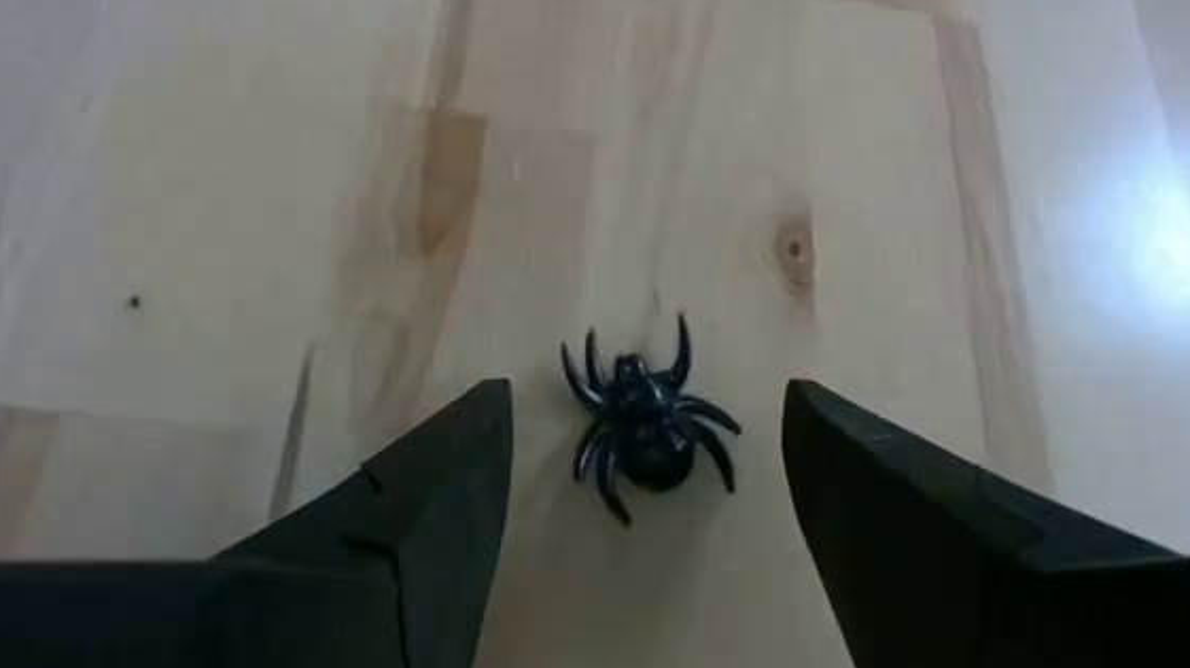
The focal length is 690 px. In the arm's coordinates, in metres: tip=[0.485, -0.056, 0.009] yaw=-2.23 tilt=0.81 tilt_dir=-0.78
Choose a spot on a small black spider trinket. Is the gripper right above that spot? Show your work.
Small black spider trinket: at (645, 435)
Spot straight below the gripper: (656, 424)
Offset right in the image ≈ -0.001 m
Offset up in the image ≈ -0.002 m
Image right, in the arm's axes = (cos(yaw), sin(yaw)) = (cos(-2.23), sin(-2.23)) = (-0.612, -0.790)
Image up, in the arm's axes = (-sin(yaw), cos(yaw)) = (0.790, -0.612)
Move = offset right · image right + offset up · image up = -0.001 · (-0.612, -0.790) + (-0.002) · (0.790, -0.612) = (-0.001, 0.002) m
Target = tip + move = (0.485, -0.056) + (-0.001, 0.002) = (0.484, -0.054) m
Length of the move = √((-0.001)² + 0.002²) = 0.002 m
Lined up (within 0.02 m)? 0.002 < 0.02, so yes
